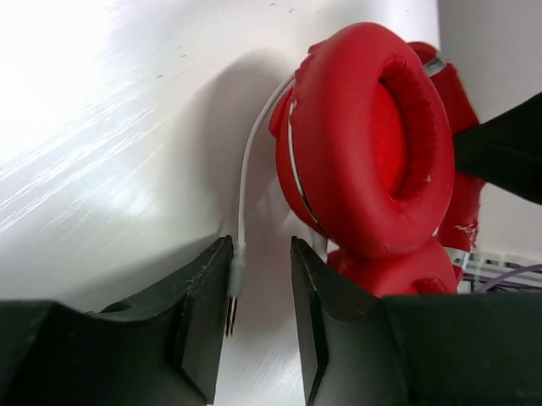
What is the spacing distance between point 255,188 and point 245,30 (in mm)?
70

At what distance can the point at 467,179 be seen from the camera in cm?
23.8

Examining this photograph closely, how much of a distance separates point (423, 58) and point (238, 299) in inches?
6.91

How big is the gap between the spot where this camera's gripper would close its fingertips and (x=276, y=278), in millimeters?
42

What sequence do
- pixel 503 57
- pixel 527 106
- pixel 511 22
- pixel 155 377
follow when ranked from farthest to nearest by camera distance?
pixel 503 57 > pixel 511 22 > pixel 527 106 > pixel 155 377

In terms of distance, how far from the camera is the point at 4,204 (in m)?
0.09

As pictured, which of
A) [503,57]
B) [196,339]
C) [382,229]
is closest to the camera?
[196,339]

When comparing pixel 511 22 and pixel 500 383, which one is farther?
pixel 511 22

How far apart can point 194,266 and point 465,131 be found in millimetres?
215

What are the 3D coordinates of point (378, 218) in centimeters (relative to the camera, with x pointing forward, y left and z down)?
(11.2, -3.5, 0.5)

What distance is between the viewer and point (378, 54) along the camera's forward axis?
0.392 feet

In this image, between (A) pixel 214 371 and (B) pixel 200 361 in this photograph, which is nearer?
(B) pixel 200 361

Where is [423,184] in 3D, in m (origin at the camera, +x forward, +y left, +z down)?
(0.138, -0.062, -0.008)

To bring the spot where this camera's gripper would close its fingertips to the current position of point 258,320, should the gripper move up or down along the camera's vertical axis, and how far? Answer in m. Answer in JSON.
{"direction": "down", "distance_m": 0.044}

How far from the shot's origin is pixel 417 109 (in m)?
0.14

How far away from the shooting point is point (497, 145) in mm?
216

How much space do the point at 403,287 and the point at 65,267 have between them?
11.8cm

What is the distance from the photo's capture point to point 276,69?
0.16 meters

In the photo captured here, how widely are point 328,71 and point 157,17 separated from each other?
61mm

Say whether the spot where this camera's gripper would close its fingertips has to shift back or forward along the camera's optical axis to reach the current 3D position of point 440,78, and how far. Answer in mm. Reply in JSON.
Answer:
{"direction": "forward", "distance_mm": 66}

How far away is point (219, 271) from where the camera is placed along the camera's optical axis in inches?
5.04

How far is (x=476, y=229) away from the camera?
0.791ft

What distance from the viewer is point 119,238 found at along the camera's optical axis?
111mm

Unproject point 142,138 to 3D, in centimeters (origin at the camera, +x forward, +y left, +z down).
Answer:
(11.3, 4.5, -2.2)

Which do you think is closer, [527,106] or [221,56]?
[221,56]

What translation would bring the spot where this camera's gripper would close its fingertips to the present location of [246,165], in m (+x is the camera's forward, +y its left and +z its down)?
(0.004, 0.006, -0.036)

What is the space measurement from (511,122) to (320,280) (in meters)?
0.19
